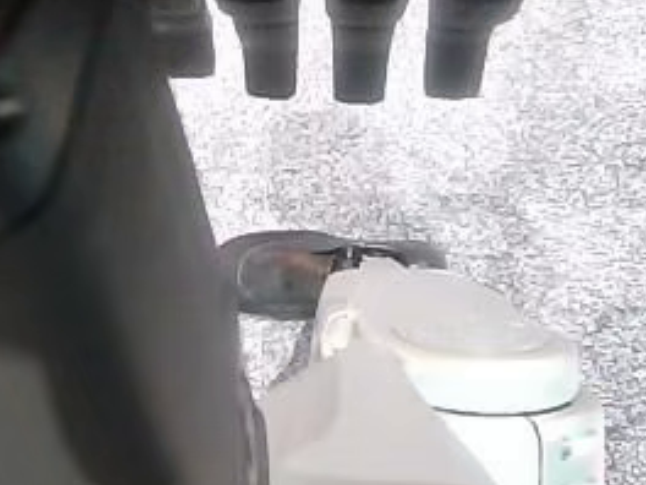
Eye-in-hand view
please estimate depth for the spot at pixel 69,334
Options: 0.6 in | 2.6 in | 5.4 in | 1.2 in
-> 2.6 in
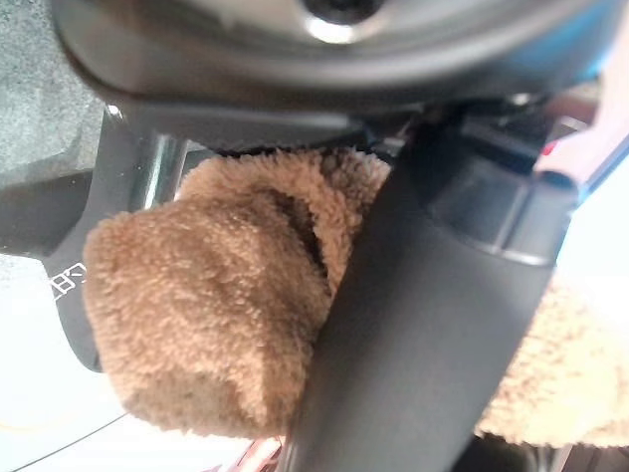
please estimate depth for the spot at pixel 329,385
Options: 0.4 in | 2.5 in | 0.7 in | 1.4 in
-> 2.5 in
